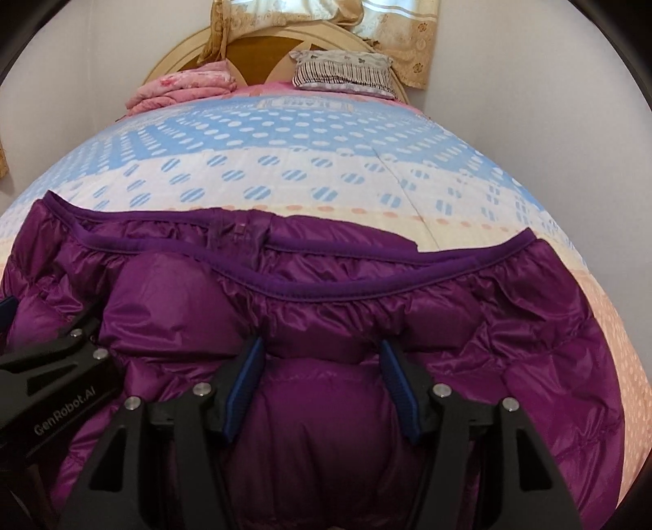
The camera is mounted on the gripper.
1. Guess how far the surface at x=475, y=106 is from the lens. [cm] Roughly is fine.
about 120 centimetres
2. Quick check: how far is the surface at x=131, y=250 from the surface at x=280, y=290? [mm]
about 81 millimetres
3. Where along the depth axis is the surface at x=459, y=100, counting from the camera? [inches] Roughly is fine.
about 47 inches
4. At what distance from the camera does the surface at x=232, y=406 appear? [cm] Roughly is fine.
about 6 centimetres
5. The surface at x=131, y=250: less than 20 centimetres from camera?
yes
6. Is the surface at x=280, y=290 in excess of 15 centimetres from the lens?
no
